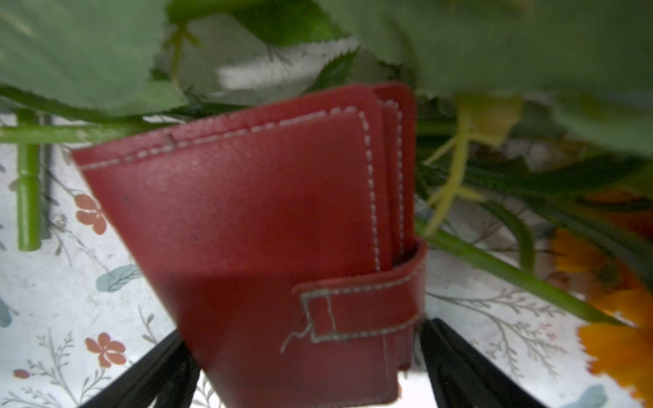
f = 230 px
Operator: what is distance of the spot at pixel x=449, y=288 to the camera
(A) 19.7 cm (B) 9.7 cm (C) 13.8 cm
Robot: B
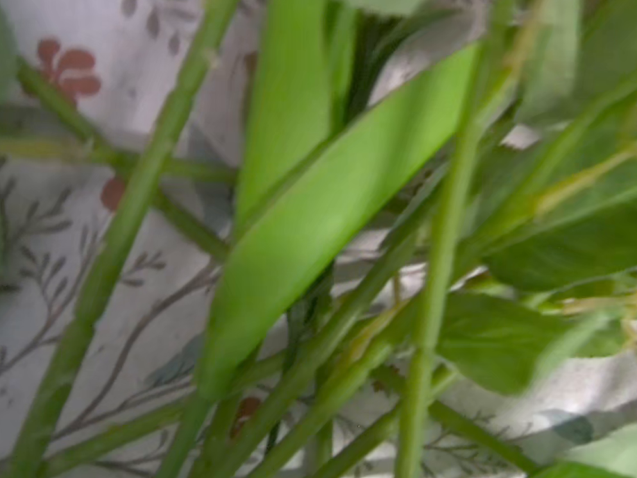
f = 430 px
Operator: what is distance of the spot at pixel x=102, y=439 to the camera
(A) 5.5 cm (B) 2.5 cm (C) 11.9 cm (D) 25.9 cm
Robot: C
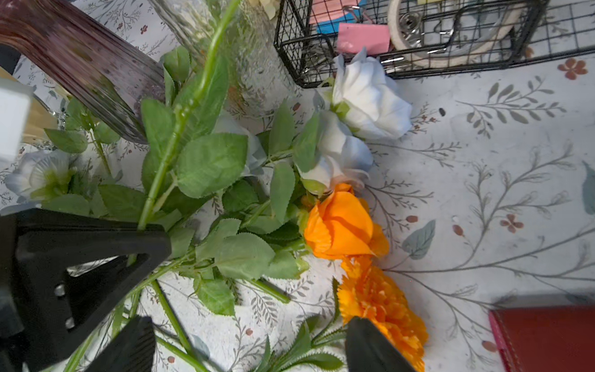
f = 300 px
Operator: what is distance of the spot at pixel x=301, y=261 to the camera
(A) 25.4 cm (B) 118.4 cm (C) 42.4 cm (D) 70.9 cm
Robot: A
